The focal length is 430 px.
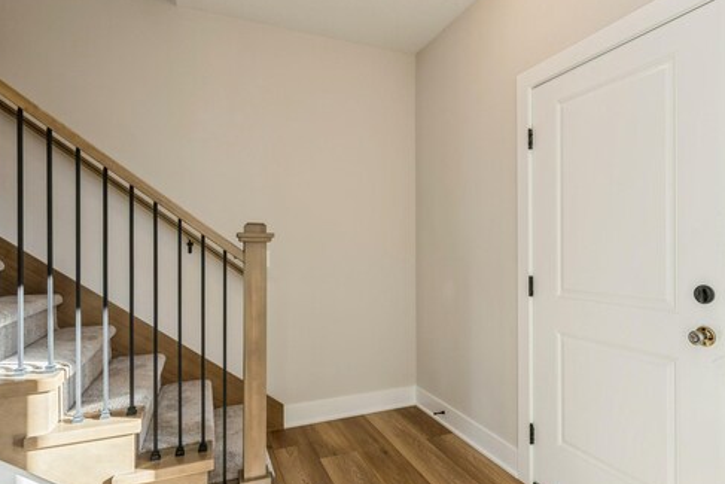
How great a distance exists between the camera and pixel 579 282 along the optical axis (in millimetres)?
1735

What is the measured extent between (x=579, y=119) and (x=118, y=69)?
245 centimetres

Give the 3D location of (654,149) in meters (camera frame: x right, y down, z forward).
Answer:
(1.04, -0.33, 1.42)

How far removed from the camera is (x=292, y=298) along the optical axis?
9.31ft

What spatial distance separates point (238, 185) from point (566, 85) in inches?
75.9

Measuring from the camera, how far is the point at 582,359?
67.5 inches

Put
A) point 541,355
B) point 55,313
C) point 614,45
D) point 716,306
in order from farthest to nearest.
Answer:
point 55,313 → point 541,355 → point 614,45 → point 716,306

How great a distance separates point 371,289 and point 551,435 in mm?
1510

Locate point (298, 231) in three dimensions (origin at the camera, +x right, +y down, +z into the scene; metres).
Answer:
(-0.40, -0.07, 2.85)

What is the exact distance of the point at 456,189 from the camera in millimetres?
2632

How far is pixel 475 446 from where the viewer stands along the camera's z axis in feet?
7.78

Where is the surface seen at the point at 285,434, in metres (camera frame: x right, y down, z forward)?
(-0.47, 1.20, 2.68)

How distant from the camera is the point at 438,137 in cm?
282

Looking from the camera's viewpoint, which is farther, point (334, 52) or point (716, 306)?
point (334, 52)

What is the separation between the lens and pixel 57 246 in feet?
7.96

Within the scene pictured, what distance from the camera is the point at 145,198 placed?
8.28ft

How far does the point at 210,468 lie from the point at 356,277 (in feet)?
5.09

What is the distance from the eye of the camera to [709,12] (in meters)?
1.25

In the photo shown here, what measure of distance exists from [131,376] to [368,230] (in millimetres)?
1723

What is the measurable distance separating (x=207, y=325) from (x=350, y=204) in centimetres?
118

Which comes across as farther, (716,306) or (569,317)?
(569,317)

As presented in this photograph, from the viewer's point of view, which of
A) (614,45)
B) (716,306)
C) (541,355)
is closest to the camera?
(716,306)

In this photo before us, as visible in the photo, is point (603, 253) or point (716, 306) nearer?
point (716, 306)
